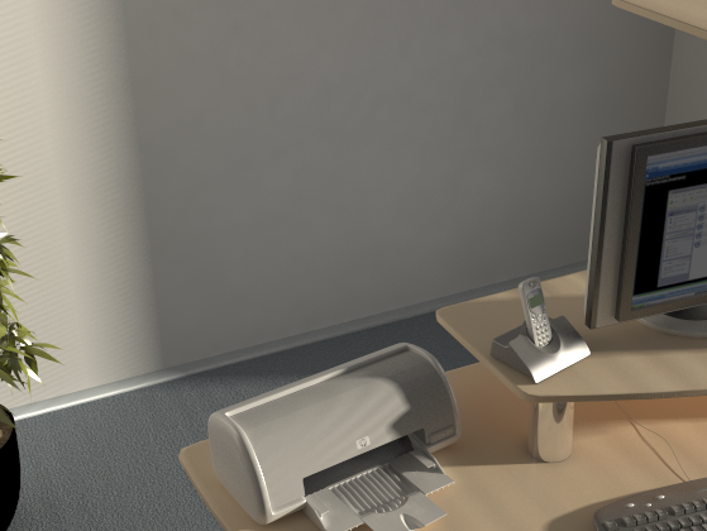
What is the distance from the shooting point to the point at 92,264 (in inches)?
133

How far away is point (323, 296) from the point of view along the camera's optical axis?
380 cm

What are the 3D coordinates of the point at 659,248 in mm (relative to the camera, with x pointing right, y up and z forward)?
(551, 32, 2060)

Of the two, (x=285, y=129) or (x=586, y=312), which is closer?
(x=586, y=312)

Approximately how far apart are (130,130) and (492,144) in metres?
1.27

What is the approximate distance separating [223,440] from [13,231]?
1527 millimetres

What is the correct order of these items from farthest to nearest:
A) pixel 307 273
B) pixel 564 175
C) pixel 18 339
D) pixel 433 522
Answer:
pixel 564 175 > pixel 307 273 > pixel 18 339 > pixel 433 522

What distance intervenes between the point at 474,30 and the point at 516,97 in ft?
1.01

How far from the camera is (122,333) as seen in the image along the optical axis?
138 inches

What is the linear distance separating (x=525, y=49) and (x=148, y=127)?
1294 millimetres

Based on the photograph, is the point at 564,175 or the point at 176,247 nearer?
the point at 176,247

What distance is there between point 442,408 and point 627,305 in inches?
15.3

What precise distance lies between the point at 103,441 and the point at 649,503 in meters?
1.89

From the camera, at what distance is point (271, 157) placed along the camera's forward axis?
3.48 meters

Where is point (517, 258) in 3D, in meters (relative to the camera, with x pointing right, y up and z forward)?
(0.59, 0.03, 4.10)

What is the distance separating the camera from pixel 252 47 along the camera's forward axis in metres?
3.29

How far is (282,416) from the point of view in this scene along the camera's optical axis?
1959mm

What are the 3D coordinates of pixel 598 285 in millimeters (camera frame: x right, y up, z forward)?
(443, -35, 2064)

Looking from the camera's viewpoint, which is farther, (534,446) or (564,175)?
(564,175)

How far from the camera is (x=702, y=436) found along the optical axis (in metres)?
2.15

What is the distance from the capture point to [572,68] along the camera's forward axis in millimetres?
3844

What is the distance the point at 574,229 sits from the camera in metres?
4.16

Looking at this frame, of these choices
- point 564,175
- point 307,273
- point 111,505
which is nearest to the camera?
point 111,505
